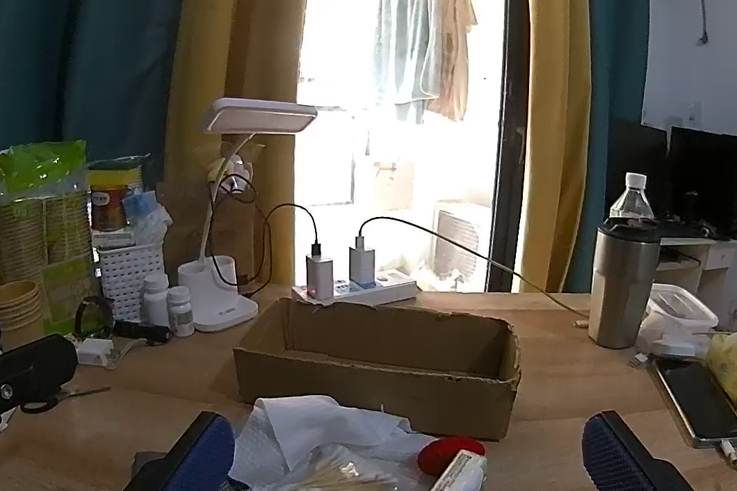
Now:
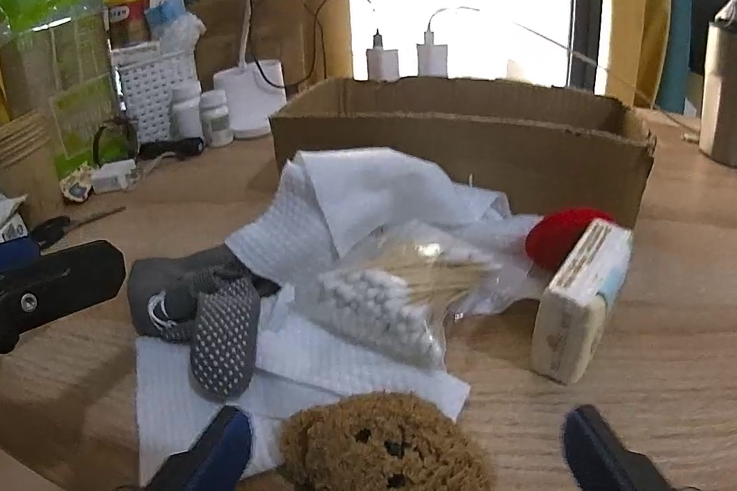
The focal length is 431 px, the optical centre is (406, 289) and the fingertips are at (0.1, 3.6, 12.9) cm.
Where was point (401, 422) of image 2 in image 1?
out of view
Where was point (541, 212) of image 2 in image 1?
[432, 432]
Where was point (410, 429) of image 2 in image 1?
out of view
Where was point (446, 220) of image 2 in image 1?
[362, 443]
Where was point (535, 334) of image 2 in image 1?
out of view
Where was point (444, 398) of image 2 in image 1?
out of view
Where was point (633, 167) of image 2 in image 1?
[501, 397]
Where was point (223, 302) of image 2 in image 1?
out of view
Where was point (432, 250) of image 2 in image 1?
[350, 473]
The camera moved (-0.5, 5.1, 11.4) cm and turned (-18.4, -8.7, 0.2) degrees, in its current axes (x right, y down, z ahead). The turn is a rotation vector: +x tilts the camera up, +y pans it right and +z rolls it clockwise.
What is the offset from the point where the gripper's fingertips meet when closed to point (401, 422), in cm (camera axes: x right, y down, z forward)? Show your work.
Same point in image 1: out of view, so can't triangulate
Depth by eye ≈ 13.3 cm
Right of the camera = (x - centre x) * depth / focal length = (401 - 406) * 13.3 / 431 = -0.2 cm
Down from the camera = (y - centre y) * depth / focal length = (422 - 289) * 13.3 / 431 = 4.1 cm
From the fingertips = (right, down, depth) - fingertips = (-0.2, 4.1, 13.3) - (0.1, 3.6, 12.9) = (-0.3, 0.5, 0.4) cm
Between the fingers? yes
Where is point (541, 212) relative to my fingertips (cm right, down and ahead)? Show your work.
Same point in image 1: (432, 432)
Lens distortion: too large to triangulate
Depth by eye ≈ 26.5 cm
Right of the camera ≈ 8.8 cm
Down from the camera ≈ -5.0 cm
From the fingertips = (right, down, depth) - fingertips = (8.8, -5.0, 26.5) - (0.1, 3.6, 12.9) = (8.7, -8.6, 13.6) cm
Between the fingers? no
